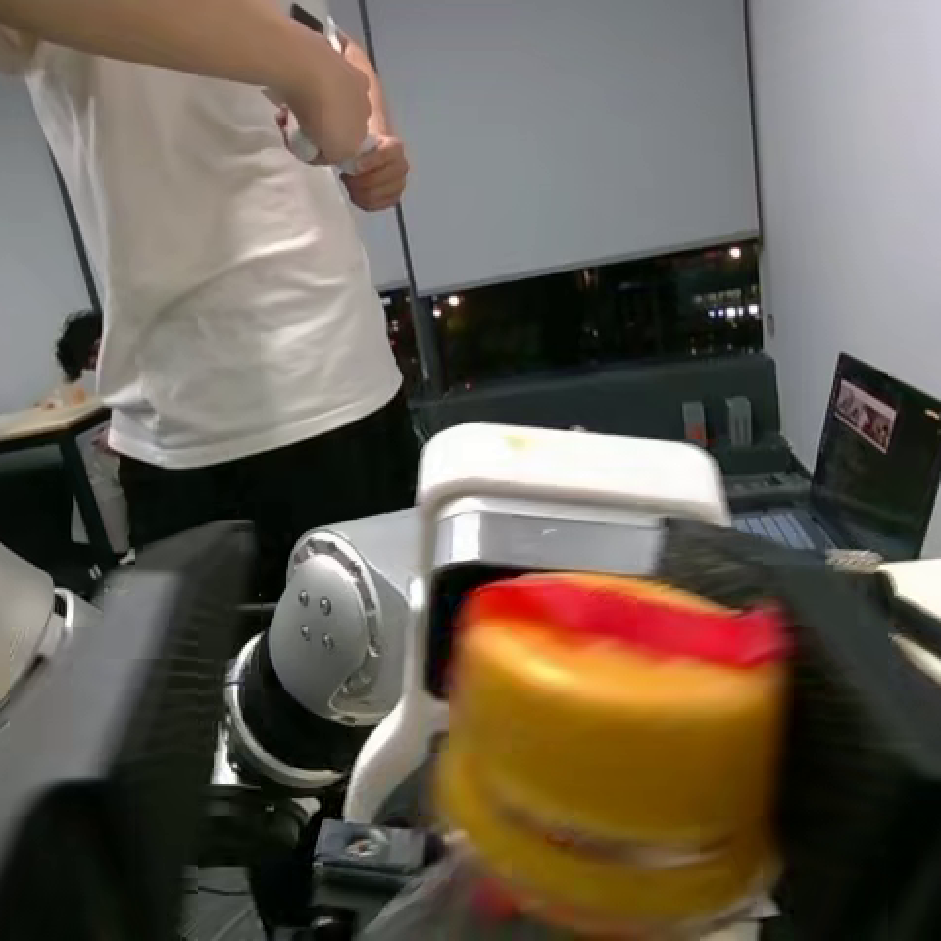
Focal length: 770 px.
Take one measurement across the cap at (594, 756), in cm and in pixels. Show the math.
Actual size ≈ 3.3 cm
Edge pixels: (442, 747), (778, 769)
Size in the image = √((778 - 442)² + (769 - 747)²) = 337 px
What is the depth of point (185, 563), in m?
0.09
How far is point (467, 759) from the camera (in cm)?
7.7
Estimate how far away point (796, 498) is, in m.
0.97
